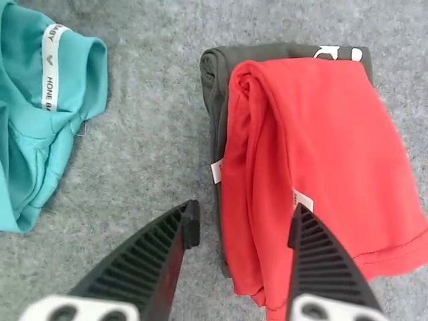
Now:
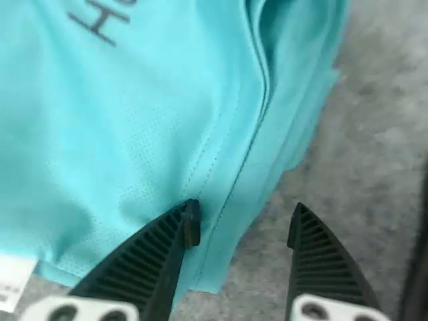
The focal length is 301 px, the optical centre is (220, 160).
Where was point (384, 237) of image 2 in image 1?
[189, 141]
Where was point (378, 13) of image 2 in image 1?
out of view
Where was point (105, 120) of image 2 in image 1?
out of view
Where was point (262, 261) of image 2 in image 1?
[101, 179]
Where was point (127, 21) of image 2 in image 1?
out of view
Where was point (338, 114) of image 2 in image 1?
[127, 64]
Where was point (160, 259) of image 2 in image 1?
on the gripper
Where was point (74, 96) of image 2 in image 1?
out of view
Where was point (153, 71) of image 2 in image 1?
out of view
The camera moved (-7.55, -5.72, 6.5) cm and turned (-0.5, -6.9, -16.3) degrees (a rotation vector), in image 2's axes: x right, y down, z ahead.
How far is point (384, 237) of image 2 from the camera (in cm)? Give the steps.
Same point in image 1: (189, 141)
Lens distortion: small
With the camera's turn undone = (189, 141) rotated by (0.5, 6.9, 16.3) degrees = (232, 136)
Shift in x = 232 − 384 = -152 px
Pixels from centre = 232 − 220 = 12 px
Depth = (focal length × move right − pixels from centre × move ahead) / shift = (301 × (-7.55) − 12 × 6.5) / (-152) = (-2272.55 − 78) / (-152) = -2350.55 / (-152) = 15.5 cm
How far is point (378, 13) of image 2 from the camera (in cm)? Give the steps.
Same point in image 1: out of view, so can't triangulate
Depth ≈ 15.0 cm
